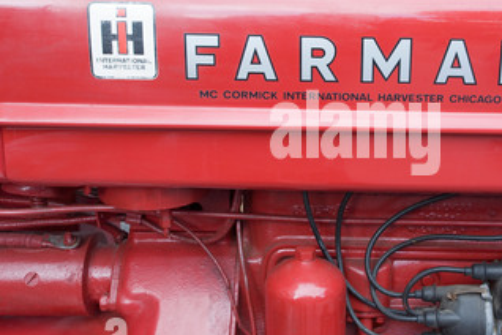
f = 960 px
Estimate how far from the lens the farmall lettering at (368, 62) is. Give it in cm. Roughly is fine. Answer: 128 cm, roughly.
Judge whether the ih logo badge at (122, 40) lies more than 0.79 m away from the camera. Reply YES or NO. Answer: YES.
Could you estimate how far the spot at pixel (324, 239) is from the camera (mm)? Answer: The depth is 1511 mm.
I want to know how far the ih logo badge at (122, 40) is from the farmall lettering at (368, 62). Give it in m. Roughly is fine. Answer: Looks like 0.33 m.
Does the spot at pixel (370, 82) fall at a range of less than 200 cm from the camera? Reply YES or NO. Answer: YES.
